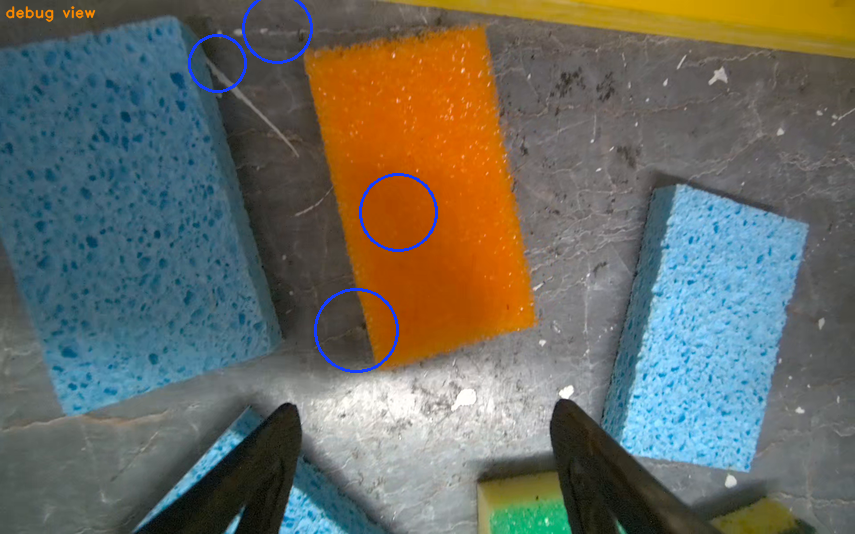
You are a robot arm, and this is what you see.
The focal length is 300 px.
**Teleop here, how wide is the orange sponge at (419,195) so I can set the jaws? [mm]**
about 68 mm

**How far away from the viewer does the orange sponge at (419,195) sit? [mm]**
about 114 mm

